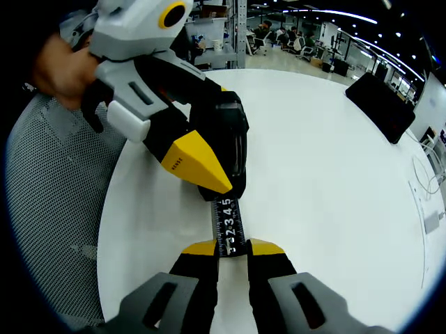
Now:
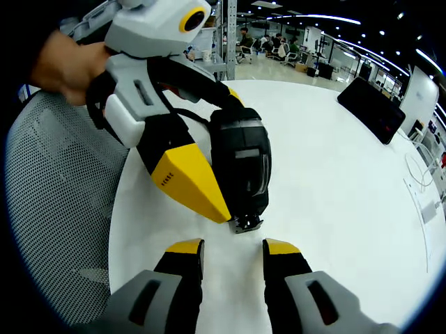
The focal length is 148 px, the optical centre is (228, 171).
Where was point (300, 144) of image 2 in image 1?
[296, 132]
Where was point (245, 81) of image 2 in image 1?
[253, 70]
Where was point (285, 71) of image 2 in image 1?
[300, 65]
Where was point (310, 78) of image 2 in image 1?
[325, 73]
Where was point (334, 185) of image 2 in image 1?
[328, 176]
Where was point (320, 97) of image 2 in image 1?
[328, 90]
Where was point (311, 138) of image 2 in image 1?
[310, 127]
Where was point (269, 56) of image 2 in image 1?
[284, 49]
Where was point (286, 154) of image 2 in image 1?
[278, 140]
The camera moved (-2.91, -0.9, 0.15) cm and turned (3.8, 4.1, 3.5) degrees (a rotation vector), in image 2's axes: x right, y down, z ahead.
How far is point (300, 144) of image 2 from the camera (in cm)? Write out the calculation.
In image 1: (296, 132)
Lens distortion: too large to triangulate
Estimated depth ≈ 21.5 cm
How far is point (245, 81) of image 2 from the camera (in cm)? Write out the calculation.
In image 1: (253, 70)
Lens distortion: too large to triangulate
Estimated depth ≈ 39.4 cm
